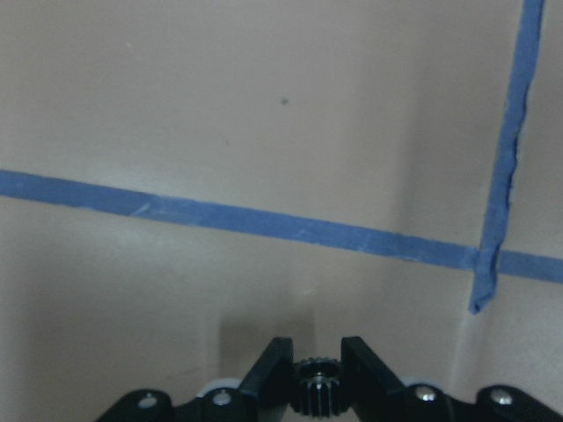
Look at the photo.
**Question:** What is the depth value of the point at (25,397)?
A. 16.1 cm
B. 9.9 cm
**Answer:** A

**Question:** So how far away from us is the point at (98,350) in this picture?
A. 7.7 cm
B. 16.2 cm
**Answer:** B

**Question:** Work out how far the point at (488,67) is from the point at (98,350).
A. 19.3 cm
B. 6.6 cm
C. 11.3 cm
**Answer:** A

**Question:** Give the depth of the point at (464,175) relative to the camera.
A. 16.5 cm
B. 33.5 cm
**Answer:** A

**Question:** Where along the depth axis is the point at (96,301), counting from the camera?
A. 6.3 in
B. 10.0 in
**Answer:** A

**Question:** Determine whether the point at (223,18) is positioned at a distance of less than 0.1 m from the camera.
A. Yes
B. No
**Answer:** B

